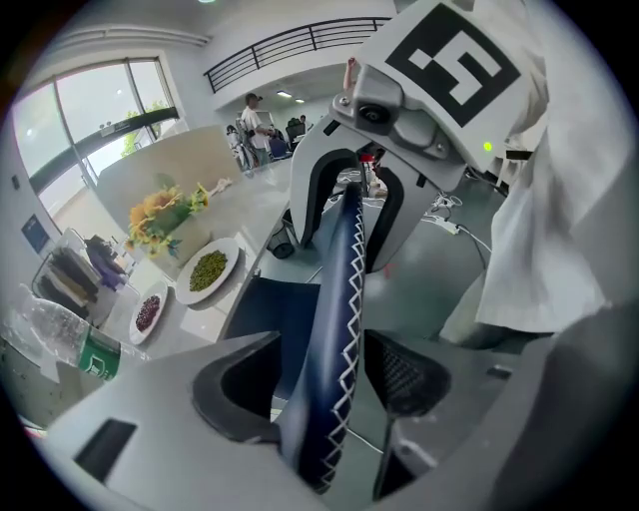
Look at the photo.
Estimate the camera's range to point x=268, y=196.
42.2 cm

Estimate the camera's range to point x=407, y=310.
81.4 cm

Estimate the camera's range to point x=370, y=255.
13.4 cm

